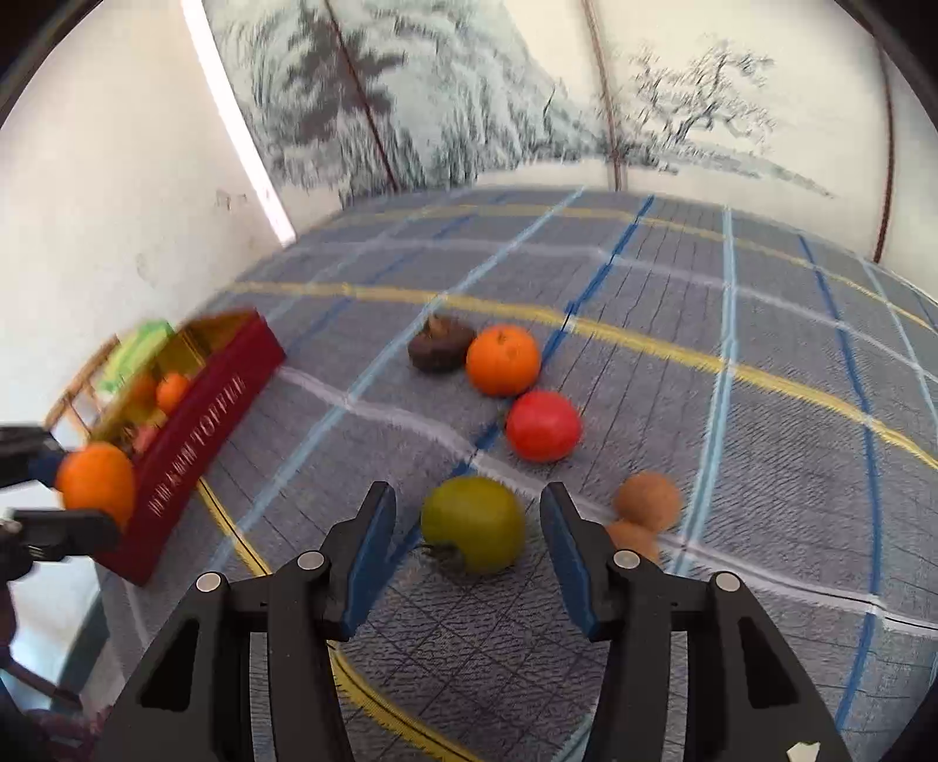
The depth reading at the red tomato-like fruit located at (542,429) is 14 cm.
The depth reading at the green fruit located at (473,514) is 11 cm.
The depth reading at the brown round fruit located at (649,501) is 12 cm.
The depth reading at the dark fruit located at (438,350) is 20 cm.
